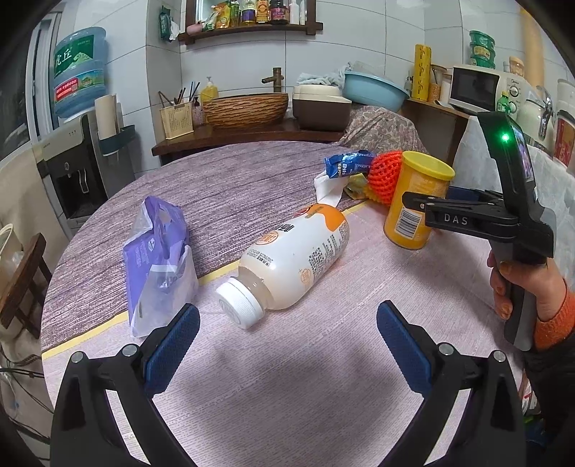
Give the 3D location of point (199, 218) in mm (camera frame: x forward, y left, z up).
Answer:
(299, 128, 32)

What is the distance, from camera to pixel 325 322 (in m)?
0.182

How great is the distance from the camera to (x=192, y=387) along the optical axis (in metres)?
0.131

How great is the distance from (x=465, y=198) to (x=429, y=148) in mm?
1196

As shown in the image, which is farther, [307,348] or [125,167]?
[125,167]

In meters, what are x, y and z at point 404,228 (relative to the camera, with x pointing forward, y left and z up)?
(0.245, -0.143, 0.015)

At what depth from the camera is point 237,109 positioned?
715 mm

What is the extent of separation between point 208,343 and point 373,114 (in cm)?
92.3

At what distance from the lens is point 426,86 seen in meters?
0.798

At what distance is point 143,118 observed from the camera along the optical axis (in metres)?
0.682

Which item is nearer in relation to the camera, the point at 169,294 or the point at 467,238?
the point at 169,294

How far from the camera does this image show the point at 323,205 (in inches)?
8.50

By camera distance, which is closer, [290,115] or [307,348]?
[307,348]

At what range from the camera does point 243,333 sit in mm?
172

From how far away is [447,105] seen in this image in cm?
73.4

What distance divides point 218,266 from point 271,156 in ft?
1.166

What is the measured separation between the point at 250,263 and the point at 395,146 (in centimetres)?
90.1

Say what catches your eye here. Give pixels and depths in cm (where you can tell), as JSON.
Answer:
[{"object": "purple plastic bag", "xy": [157, 251], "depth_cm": 14.9}, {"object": "wicker basket", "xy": [244, 107], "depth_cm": 71.1}, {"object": "water dispenser", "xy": [72, 158]}, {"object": "canister", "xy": [417, 181], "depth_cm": 20.5}, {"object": "microwave", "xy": [478, 89]}, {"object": "blue wrapper", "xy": [344, 163], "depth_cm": 28.0}]
